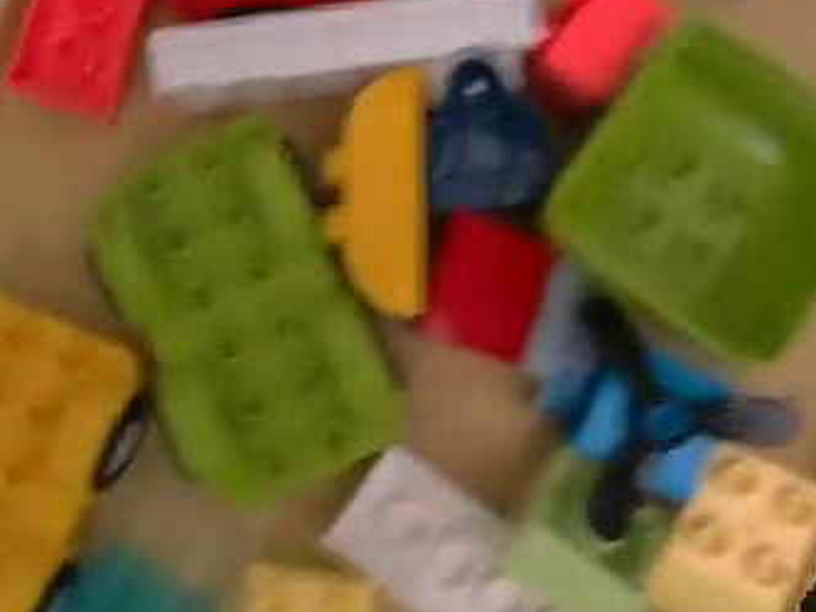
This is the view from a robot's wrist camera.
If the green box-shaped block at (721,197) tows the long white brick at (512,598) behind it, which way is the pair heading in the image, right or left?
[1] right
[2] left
1
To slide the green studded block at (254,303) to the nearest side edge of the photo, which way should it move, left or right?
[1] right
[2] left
2
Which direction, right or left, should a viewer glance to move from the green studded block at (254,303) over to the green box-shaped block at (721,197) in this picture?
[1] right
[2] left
1
